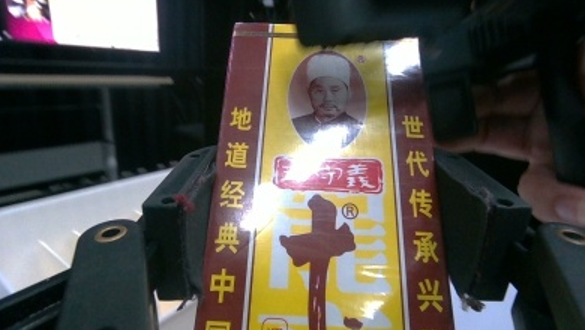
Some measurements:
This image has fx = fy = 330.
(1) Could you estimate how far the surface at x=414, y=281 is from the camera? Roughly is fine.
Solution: Depth: 78 millimetres.
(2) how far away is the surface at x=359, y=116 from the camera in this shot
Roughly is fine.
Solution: The camera is 94 millimetres from the surface at x=359, y=116.
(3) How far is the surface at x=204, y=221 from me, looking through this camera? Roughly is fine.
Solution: 80 millimetres, roughly.
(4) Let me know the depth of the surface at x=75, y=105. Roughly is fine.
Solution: About 1722 millimetres from the camera.
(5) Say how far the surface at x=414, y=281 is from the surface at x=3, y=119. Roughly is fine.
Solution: Estimated: 1994 millimetres.
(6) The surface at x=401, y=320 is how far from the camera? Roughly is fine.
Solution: Maybe 74 millimetres.
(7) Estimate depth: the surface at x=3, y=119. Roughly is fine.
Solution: Maybe 1497 millimetres.
